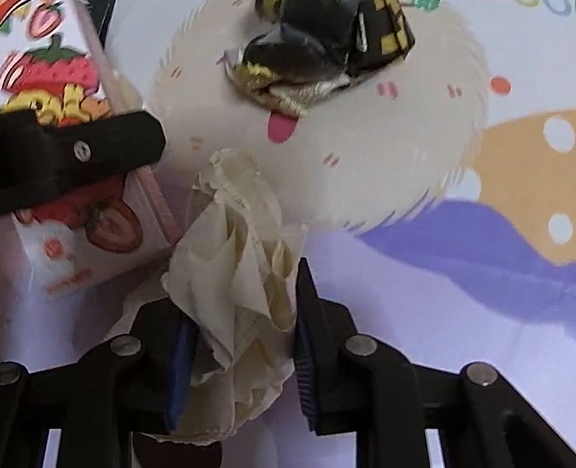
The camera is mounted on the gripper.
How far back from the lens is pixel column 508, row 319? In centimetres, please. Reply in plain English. Pixel column 508, row 319 sits about 12.7 centimeters away.
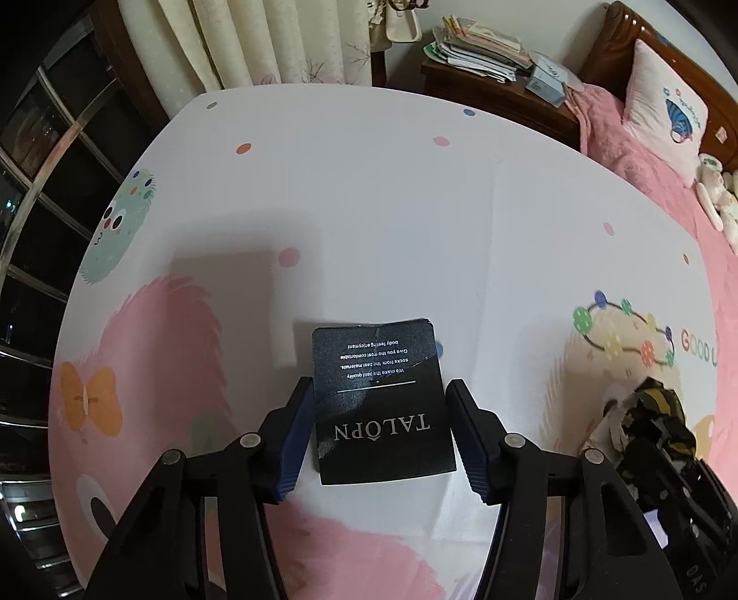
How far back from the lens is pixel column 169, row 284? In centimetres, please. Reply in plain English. Pixel column 169, row 284 sits about 14.9 centimeters away.
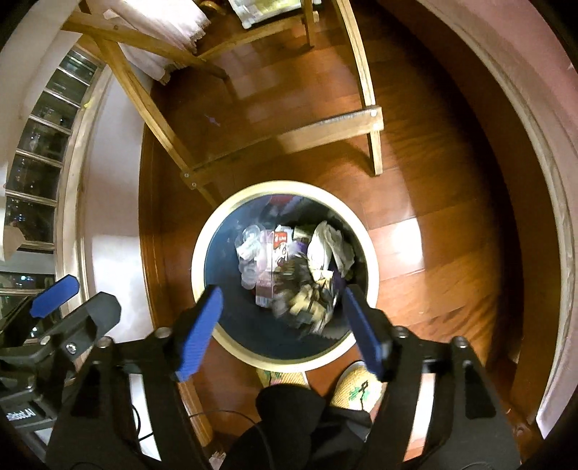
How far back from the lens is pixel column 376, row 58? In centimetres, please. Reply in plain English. Pixel column 376, row 58 sits about 51.1 centimeters away.
